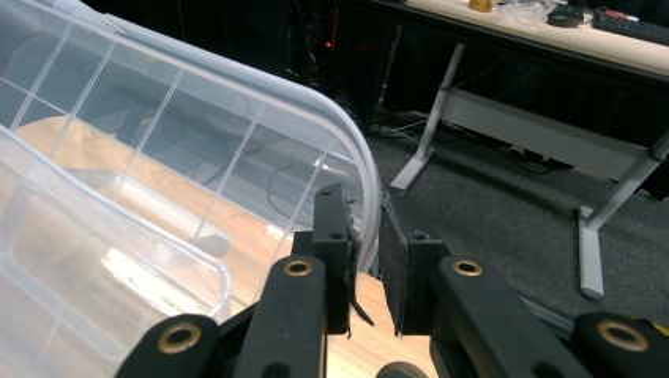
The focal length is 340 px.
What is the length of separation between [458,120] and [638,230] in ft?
2.976

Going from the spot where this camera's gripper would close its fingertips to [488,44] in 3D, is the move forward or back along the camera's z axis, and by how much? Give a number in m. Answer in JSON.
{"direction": "forward", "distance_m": 0.648}

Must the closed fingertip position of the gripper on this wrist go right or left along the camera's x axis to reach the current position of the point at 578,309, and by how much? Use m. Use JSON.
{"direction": "right", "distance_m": 0.800}

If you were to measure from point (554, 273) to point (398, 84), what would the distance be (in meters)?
1.095

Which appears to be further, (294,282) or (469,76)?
(469,76)

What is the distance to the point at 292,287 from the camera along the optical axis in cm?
6.4

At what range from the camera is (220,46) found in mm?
1480

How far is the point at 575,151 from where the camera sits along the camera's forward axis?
4.202 feet

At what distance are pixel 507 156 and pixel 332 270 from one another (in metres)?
1.912

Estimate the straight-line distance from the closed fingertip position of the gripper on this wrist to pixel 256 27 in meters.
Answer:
1.470

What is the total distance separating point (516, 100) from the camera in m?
1.494

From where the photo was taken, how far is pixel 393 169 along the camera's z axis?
5.166 ft

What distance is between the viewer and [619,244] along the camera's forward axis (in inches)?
54.04

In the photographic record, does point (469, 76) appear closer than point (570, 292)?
No

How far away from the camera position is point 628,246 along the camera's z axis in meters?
1.374

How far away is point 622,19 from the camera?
0.969 metres

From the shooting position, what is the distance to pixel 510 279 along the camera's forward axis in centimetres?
118.5

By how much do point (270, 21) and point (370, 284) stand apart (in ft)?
4.253

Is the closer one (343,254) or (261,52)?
(343,254)

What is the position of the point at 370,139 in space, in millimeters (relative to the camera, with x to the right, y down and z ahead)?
(184, -251, 1741)

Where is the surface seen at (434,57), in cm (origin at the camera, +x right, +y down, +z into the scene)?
(46.7, -61.0, 158.3)

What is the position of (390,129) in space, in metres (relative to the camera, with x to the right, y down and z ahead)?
(0.290, -0.302, 1.756)

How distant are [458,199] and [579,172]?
76.8 centimetres

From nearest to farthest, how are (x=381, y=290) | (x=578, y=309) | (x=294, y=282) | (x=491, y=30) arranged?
(x=294, y=282)
(x=381, y=290)
(x=491, y=30)
(x=578, y=309)

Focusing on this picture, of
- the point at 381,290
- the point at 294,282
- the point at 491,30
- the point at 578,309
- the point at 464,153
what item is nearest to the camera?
the point at 294,282

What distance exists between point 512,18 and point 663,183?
1.249 metres

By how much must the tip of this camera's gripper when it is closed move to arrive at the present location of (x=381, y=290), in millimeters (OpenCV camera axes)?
(36, 91, 216)
